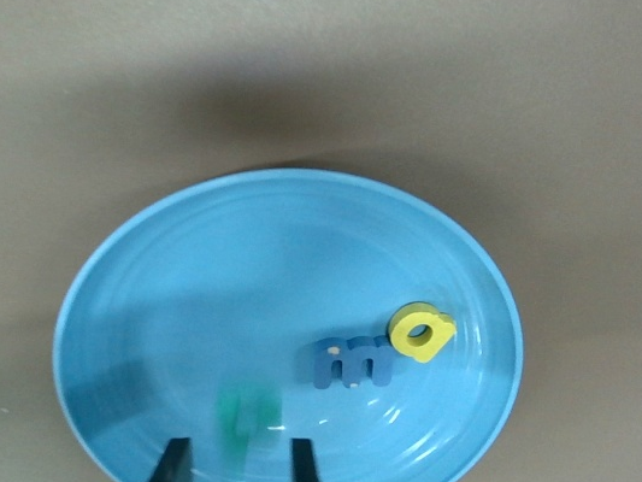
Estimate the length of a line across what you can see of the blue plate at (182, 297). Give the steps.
Physical span ≈ 18.9 cm
Edges: (61, 407), (510, 292)
Apparent span = √((510 - 61)² + (407 - 292)²) = 463 px
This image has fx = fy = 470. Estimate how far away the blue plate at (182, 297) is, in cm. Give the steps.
Distance = focal length · physical span / apparent span = 470 · 18.9 / 463 = 19.2 cm
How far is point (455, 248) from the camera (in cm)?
17.7
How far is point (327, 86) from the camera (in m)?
0.17
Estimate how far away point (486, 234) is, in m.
0.19
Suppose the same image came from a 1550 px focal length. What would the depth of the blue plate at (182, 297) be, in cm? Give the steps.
Distance = focal length · physical span / apparent span = 1550 · 18.9 / 463 = 63.3 cm
